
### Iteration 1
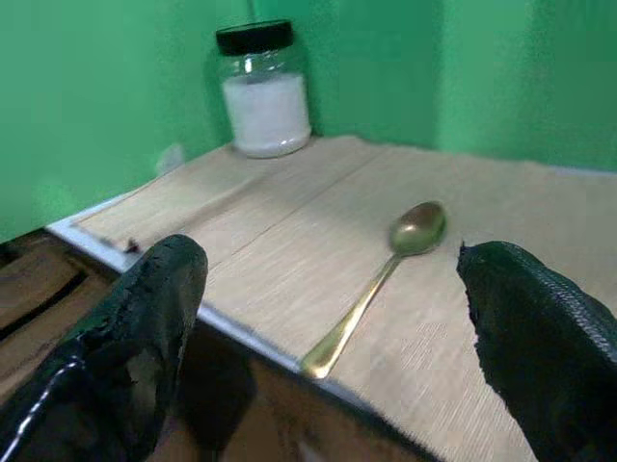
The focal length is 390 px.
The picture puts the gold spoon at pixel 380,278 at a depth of twenty-nine centimetres.
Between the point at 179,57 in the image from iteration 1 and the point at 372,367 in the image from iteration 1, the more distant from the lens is the point at 179,57 in the image from iteration 1.

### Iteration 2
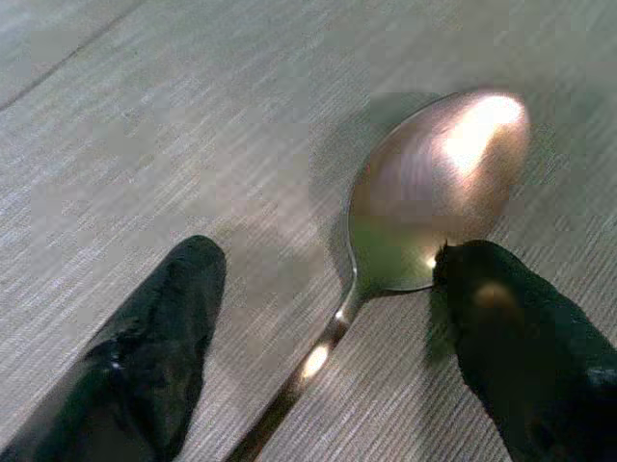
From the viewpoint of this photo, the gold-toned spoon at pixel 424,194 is ten centimetres away.
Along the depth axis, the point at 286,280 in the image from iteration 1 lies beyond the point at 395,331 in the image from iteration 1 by five centimetres.

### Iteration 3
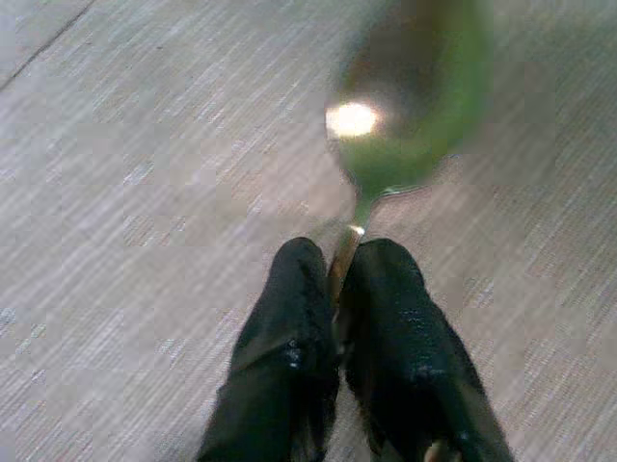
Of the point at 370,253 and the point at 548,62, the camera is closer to the point at 370,253.

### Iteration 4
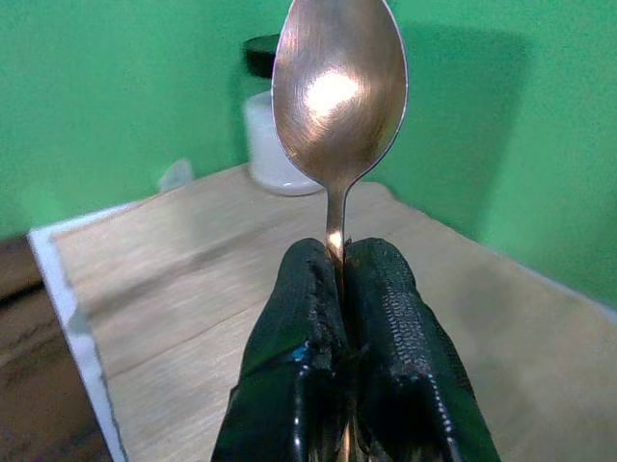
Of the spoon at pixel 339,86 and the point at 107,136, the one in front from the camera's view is the spoon at pixel 339,86.
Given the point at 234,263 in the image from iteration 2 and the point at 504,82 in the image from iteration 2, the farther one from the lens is the point at 504,82 in the image from iteration 2.
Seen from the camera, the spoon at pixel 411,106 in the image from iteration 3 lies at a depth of eleven centimetres.
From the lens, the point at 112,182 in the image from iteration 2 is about twelve centimetres away.
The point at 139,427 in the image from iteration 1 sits seven centimetres from the camera.
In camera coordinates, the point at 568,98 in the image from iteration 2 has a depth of thirteen centimetres.
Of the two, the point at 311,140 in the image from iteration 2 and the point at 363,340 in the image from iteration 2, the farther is the point at 311,140 in the image from iteration 2.
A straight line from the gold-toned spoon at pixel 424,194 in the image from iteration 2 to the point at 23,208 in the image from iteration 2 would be twelve centimetres long.
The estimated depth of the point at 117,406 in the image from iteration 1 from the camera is six centimetres.
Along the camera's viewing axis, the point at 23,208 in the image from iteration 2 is twelve centimetres out.
